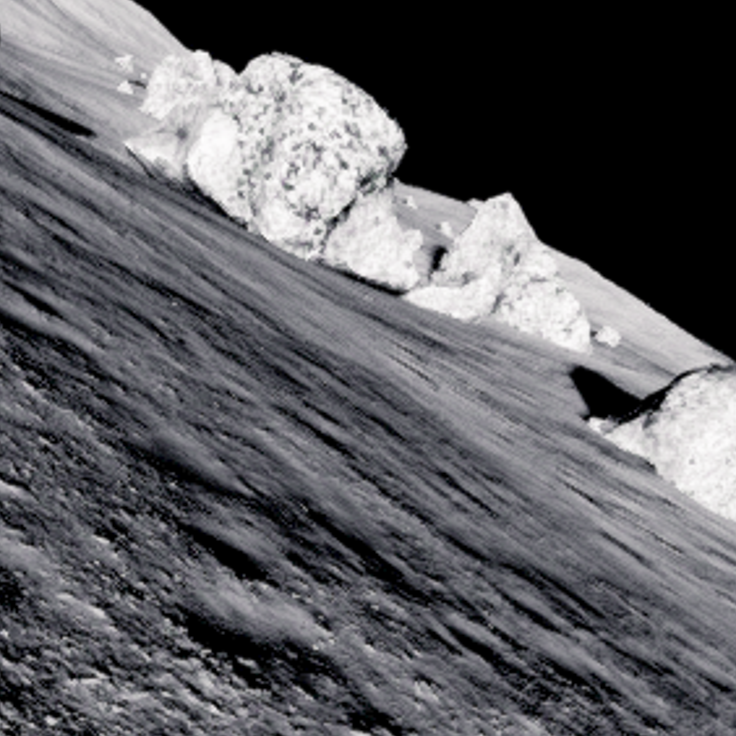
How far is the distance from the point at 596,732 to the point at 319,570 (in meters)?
2.59

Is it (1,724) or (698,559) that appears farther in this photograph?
(698,559)

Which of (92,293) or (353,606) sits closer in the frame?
(353,606)

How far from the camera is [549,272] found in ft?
164

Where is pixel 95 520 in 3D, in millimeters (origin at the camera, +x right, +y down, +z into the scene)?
(-1566, 889, 4759)

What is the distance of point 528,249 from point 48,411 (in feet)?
156

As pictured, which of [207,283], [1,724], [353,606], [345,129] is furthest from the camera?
[345,129]

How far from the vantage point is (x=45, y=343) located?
727 centimetres

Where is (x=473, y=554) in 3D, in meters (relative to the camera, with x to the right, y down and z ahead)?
(1.17, 2.09, 9.14)

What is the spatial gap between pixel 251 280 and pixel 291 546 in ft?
46.4

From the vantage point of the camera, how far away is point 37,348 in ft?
23.0

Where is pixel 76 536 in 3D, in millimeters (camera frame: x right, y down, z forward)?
(-1572, 921, 4471)

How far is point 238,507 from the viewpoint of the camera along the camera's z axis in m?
6.31

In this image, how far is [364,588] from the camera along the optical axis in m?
6.28

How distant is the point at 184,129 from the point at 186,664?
38.5 meters

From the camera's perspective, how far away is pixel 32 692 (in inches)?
125

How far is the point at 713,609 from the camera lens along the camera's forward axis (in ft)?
47.9

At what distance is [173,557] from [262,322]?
10.5 metres

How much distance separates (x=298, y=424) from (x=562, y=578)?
3988mm

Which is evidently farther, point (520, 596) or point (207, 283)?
point (207, 283)

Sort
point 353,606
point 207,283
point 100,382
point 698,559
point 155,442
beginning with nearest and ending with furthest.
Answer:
point 353,606 → point 155,442 → point 100,382 → point 207,283 → point 698,559

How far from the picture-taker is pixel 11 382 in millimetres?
5977

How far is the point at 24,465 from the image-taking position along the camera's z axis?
4884 millimetres
